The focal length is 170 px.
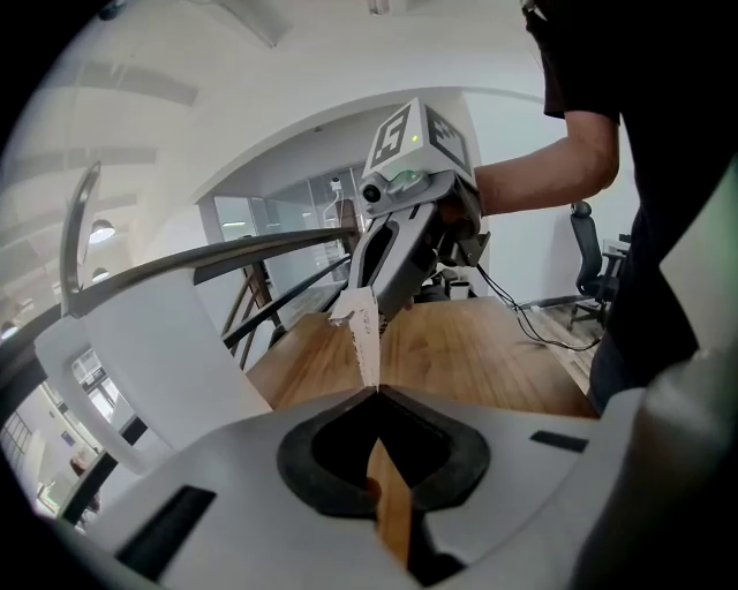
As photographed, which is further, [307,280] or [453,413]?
[307,280]

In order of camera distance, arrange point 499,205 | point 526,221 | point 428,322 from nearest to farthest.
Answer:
point 499,205 → point 428,322 → point 526,221

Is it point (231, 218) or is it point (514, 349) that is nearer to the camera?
point (514, 349)

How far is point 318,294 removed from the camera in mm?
3553

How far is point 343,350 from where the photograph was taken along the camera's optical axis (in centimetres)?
35.2

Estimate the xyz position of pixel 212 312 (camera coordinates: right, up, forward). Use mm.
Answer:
(-1681, -167, 1454)

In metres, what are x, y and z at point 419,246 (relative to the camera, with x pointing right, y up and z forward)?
(0.032, 0.035, 0.113)

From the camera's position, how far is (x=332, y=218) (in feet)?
11.369

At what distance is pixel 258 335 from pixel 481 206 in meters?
2.549

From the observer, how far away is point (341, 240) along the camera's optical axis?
138.7 cm

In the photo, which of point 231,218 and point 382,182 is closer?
point 382,182

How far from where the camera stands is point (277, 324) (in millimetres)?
2291

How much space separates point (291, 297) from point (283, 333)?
183.2cm

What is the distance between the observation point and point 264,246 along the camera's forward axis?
49.2cm

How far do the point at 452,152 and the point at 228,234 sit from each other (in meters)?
4.118

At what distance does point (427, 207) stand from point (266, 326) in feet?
8.519

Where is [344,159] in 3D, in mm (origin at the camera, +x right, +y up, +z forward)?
(-522, 2598, 2750)

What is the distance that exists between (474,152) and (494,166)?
1726 millimetres

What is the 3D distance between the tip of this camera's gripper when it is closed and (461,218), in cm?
14.3

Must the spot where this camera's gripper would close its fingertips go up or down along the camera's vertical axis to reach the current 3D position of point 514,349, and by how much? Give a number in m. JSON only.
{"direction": "down", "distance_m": 0.039}

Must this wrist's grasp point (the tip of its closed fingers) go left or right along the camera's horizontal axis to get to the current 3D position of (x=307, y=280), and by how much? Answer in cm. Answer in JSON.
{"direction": "left", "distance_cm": 31.3}

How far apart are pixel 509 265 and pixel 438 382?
1746 mm

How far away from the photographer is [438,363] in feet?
0.882

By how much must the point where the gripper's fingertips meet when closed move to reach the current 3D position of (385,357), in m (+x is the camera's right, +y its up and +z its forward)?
(0.017, -0.059, 0.199)

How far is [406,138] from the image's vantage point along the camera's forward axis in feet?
0.329

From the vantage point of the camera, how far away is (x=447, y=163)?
99 millimetres

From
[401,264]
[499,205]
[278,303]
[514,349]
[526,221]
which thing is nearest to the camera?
[401,264]
